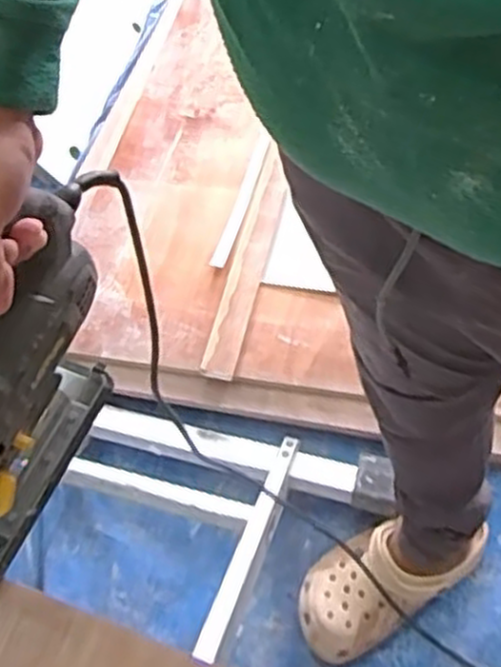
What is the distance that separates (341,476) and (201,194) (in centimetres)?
62.1

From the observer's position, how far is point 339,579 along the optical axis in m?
1.146

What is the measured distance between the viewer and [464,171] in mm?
282

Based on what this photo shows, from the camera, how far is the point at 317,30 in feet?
0.847

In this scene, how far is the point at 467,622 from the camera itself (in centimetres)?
114.9

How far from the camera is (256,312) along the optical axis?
1348mm

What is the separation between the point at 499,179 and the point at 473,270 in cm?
21.3

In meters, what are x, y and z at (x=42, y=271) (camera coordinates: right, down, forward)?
(-0.126, -0.039, 0.460)

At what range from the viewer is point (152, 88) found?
5.687ft

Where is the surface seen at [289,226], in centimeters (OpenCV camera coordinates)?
(7.5, -21.3, 146.7)

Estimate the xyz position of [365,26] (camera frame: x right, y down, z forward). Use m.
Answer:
(0.039, -0.101, 0.235)

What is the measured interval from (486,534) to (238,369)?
1.403 feet

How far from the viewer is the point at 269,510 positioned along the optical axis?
1.084 metres

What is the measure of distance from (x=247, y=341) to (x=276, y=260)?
0.218 metres

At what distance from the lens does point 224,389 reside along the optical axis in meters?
1.312

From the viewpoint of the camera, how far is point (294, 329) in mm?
1338

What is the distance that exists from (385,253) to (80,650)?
0.306 meters
